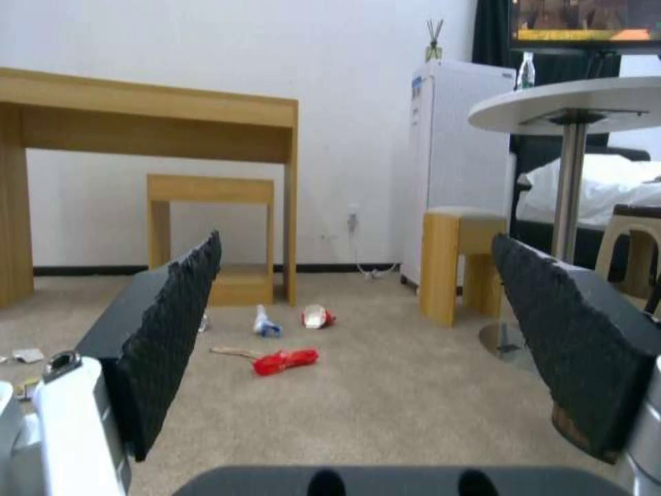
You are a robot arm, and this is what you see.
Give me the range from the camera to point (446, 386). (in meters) 1.074 m
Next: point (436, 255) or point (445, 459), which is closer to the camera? point (445, 459)
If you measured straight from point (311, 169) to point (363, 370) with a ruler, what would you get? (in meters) 1.387 m
